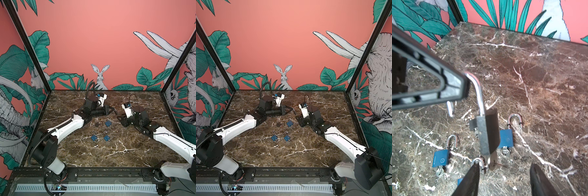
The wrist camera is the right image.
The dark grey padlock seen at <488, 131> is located 37 millimetres from the end effector's fingertips.
